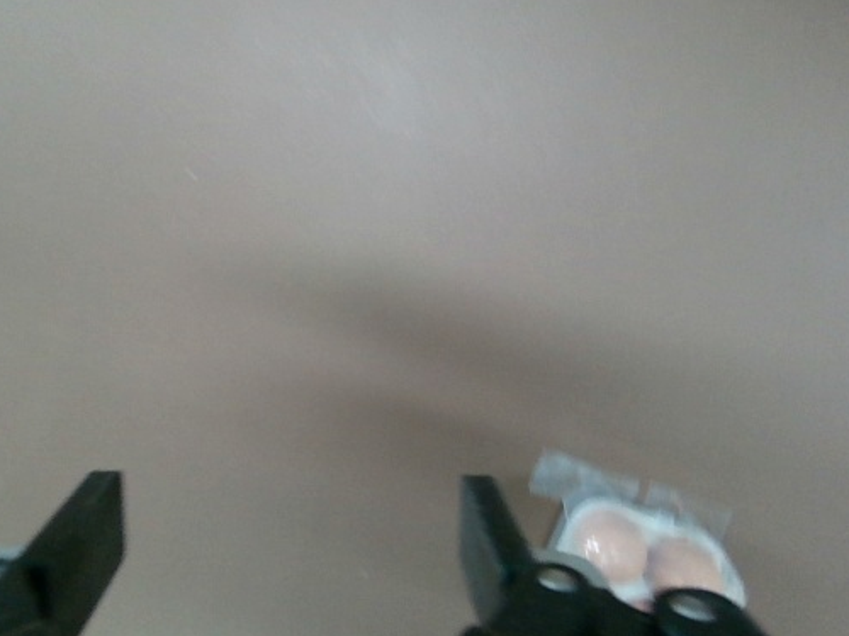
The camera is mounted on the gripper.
From the hand camera, give the egg at (607, 536)'s vertical offset from the gripper centerline. Answer in a sentence. In the gripper's frame, the egg at (607, 536) sits relative to its pointing line, up or down, at 143 millimetres down.
Work out how far left or right the egg at (607, 536) is from the claw. Answer in a sentence. To be in line with the egg at (607, 536), the fingertips should slide 182 millimetres right.
Teleop check — nudging the hand 400 millimetres forward, would it still be short of the egg at (607, 536)? No.
